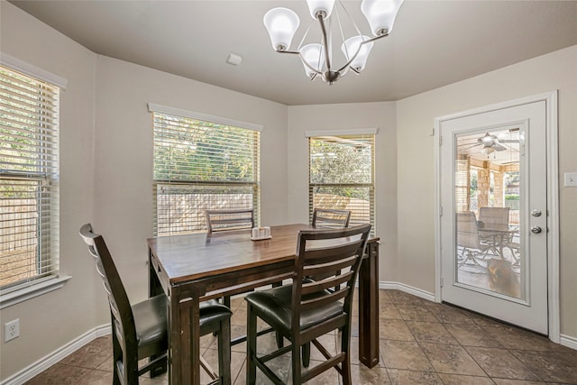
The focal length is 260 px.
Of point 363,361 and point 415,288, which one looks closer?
point 363,361

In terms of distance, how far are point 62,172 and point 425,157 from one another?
3.54 m

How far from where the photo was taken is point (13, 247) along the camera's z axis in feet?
5.64

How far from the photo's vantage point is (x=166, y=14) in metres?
1.74

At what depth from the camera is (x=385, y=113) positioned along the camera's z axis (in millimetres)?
3361

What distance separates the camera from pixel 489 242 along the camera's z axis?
262 cm

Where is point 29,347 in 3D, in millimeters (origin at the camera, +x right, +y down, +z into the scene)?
(-1758, 1052, 1755)

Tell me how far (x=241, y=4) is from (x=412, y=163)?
2.56m

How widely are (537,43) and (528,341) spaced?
2.45 m

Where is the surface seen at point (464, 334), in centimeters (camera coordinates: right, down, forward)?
(157, 126, 230)

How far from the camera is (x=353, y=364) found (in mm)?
1896

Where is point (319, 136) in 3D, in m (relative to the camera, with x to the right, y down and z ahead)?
(0.42, -0.75, 3.48)

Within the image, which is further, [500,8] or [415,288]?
[415,288]

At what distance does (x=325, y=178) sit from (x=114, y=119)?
2411 millimetres

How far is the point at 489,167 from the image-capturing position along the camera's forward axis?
259 centimetres

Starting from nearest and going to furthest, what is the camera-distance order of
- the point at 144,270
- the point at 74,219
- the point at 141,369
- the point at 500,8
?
1. the point at 141,369
2. the point at 500,8
3. the point at 74,219
4. the point at 144,270

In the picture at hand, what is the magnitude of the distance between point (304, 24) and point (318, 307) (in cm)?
188

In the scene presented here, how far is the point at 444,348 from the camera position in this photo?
2.09 m

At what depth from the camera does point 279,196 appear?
11.3ft

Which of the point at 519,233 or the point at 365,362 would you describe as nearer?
the point at 365,362

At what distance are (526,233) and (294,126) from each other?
107 inches

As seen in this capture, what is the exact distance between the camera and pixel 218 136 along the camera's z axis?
2.95 m

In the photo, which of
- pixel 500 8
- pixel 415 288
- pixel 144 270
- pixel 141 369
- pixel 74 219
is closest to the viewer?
pixel 141 369
